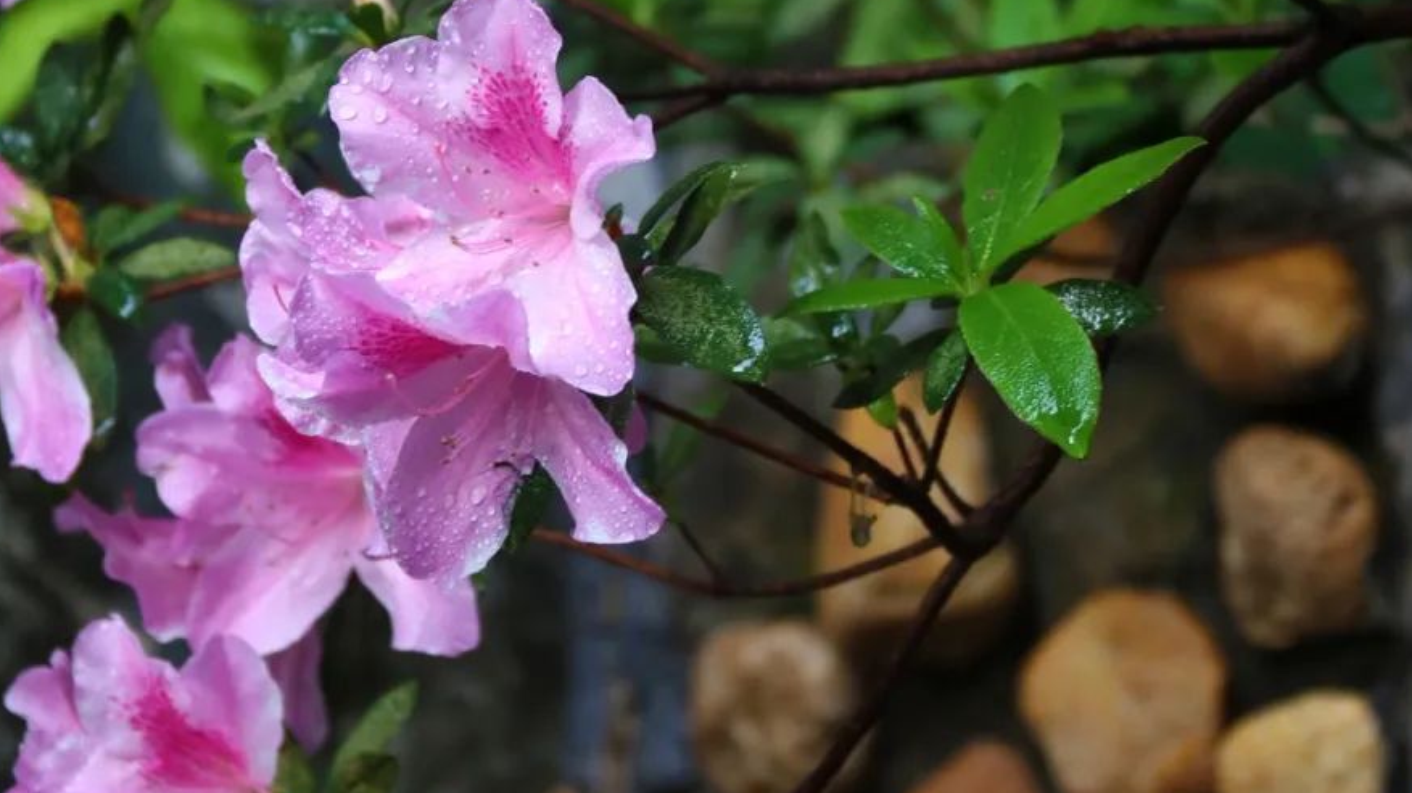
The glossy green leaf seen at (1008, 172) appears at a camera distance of 0.582 m.
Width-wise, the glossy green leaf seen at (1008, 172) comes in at 0.014 m.
